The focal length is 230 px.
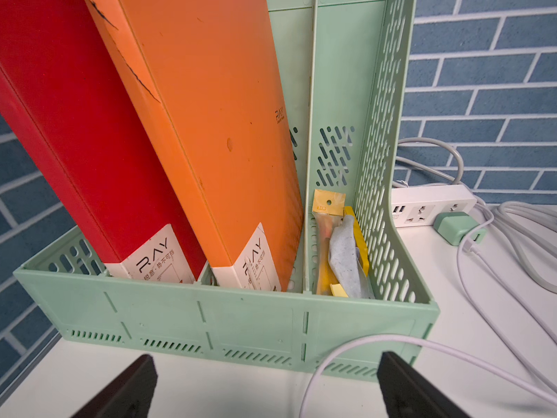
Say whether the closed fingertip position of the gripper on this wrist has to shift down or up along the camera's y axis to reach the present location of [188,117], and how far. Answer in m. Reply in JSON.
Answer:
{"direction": "up", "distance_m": 0.107}

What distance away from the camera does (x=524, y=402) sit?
18.2cm

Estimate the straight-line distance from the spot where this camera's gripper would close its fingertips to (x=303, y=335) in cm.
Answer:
9.0

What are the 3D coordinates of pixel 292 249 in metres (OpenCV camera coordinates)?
(0.017, 0.050, 0.297)

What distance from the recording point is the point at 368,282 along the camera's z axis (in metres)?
0.273

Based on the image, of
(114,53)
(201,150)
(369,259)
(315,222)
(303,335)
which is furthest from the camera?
(315,222)

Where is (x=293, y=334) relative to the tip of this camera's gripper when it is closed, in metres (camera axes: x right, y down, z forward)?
(0.016, 0.032, 0.080)

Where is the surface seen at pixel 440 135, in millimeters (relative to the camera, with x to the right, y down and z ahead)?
(284, -119, 434)

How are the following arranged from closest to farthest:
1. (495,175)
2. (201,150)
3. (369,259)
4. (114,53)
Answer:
1. (114,53)
2. (201,150)
3. (369,259)
4. (495,175)

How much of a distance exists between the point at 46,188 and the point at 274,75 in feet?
0.995

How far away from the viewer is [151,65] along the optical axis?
0.391ft

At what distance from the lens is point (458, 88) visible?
401 mm

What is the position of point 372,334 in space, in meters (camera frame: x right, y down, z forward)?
(0.066, 0.083, 0.163)

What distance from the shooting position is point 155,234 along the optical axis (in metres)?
0.200

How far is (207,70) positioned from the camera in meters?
0.161

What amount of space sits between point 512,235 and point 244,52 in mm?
420

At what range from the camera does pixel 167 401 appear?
177 mm

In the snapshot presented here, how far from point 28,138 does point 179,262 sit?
0.138 metres

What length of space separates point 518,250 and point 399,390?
0.366 meters

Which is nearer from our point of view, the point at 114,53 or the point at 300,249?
the point at 114,53

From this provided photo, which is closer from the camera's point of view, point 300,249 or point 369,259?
point 369,259

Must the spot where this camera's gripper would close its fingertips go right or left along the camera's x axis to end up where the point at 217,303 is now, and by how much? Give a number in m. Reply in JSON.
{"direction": "left", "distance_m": 0.040}

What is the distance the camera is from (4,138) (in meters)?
0.231

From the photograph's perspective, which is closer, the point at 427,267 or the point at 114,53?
the point at 114,53

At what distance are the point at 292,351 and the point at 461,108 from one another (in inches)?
17.81

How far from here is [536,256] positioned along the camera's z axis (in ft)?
1.055

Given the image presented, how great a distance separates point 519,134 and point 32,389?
0.711m
